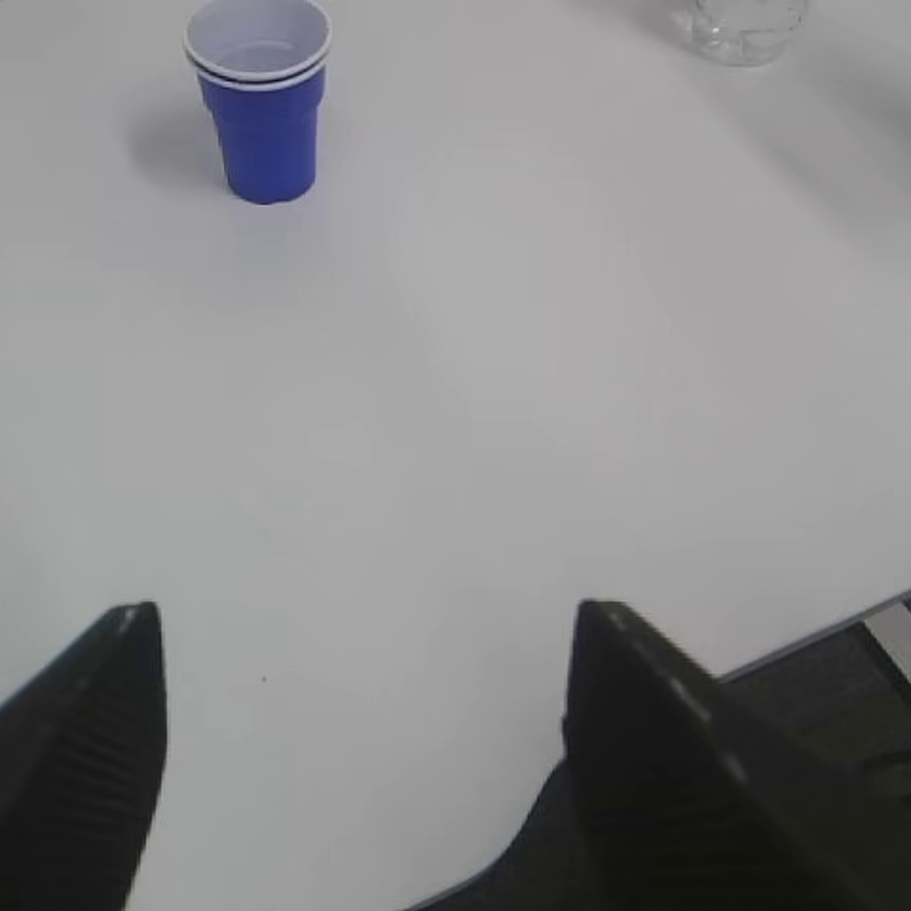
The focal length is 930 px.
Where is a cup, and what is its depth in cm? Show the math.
Pixel: (259, 99)
Edges: (204, 102), (321, 102)
Apparent span = 321 - 204 = 117 px
True span: about 5.8 cm
Depth = focal length * true span / apparent span = 930 * 5.8 / 117 = 46.1 cm
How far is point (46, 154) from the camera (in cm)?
53.2
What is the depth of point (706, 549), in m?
0.391
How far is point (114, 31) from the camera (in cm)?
60.0
